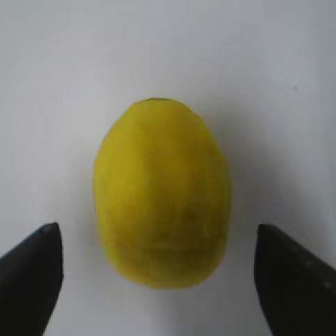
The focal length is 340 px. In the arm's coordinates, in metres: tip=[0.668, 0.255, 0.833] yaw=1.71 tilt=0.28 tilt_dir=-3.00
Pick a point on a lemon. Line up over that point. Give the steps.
Lemon: pixel (163, 192)
Going straight down, the gripper lands at: (157, 230)
Error right in the picture ≈ 0.001 m
Error up in the picture ≈ 0.023 m
Picture right, in the arm's axes = (cos(yaw), sin(yaw)) = (cos(1.71), sin(1.71)) = (-0.139, 0.990)
Picture up, in the arm's axes = (-sin(yaw), cos(yaw)) = (-0.990, -0.139)
Move = error right × picture right + error up × picture up = 0.001 × (-0.139, 0.990) + 0.023 × (-0.990, -0.139) = (-0.023, -0.002) m
New position = tip + move = (0.668, 0.255) + (-0.023, -0.002) = (0.645, 0.253) m
Distance to move = √((-0.023)² + (-0.002)²) = 0.023 m
Lined up before the move (within 0.02 m)? 0.023 ≥ 0.02, so no
